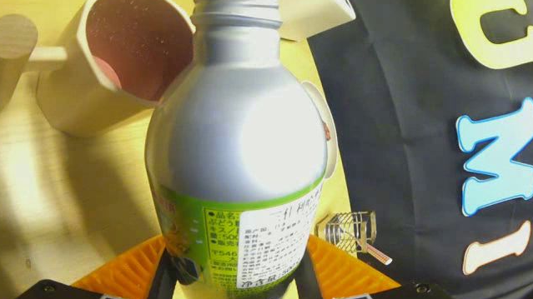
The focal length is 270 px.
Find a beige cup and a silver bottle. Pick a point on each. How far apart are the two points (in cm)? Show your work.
Beige cup: at (113, 66), depth ≈ 24.7 cm
Silver bottle: at (234, 149), depth ≈ 7.2 cm
Gap across the image ≈ 14.5 cm
Depth gap = 24.7 - 7.2 = 17.5 cm
Straight-line distance = √(gap across the image² + depth gap²) = √(14.5² + 17.5²) = 22.7 cm
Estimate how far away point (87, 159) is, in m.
0.221
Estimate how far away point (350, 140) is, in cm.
75.3
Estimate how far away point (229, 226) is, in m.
0.078
